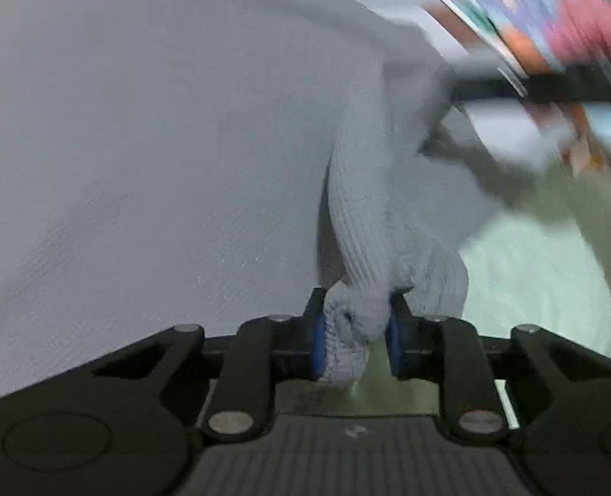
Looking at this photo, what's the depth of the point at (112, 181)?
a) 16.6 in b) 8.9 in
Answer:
b) 8.9 in
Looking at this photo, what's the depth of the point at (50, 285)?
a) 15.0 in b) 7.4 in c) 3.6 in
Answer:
b) 7.4 in
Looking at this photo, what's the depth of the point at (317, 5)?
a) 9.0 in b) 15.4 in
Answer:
b) 15.4 in
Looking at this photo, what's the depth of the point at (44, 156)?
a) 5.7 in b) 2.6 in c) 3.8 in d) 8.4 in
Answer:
d) 8.4 in
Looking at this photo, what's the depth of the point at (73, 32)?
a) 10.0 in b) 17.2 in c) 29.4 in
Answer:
a) 10.0 in
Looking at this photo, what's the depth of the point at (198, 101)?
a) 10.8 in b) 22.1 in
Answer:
a) 10.8 in
